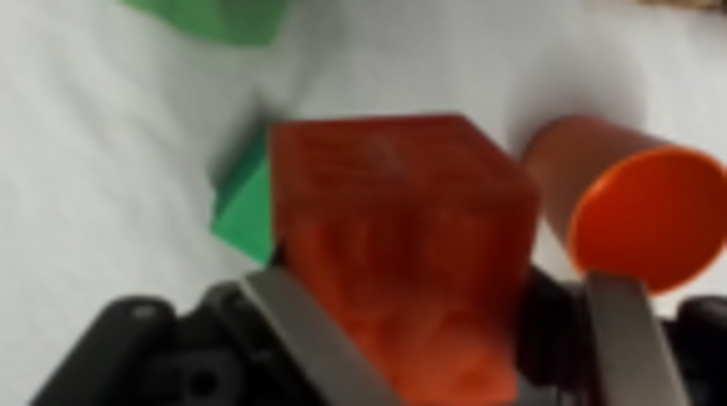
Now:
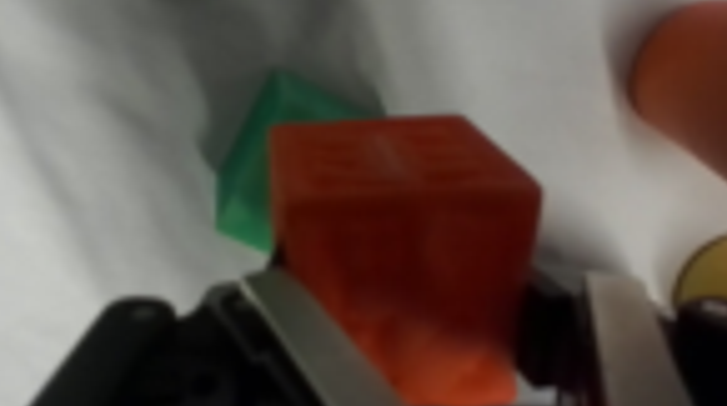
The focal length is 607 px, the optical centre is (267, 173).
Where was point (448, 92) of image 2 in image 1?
hidden
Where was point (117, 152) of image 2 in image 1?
[146, 165]
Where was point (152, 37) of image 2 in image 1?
[184, 89]
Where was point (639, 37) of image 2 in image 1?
[532, 134]
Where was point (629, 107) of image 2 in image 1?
hidden
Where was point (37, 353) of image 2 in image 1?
[64, 302]
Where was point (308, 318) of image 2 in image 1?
on the gripper
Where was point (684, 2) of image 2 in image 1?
[566, 114]
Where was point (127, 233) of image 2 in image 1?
[145, 223]
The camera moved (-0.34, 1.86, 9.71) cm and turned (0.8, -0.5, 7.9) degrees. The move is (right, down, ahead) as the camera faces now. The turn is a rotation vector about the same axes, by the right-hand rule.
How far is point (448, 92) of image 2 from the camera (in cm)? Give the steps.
In image 1: hidden, so can't triangulate
Depth ≈ 25.7 cm
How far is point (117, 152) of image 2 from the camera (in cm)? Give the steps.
In image 1: (146, 165)
Lens distortion: small
Corrected for the turn = (146, 165) rotated by (-0.8, 0.5, -7.9) degrees = (152, 190)
Shift in y = 190 - 152 = 38 px
Pixels from centre = 190 - 173 = 17 px
Depth = (focal length · move down - pixels from centre · move ahead) / shift = (607 · 1.86 - 17 · 9.71) / 38 = (1129.02 - 165.07) / 38 = 963.95 / 38 = 25.4 cm
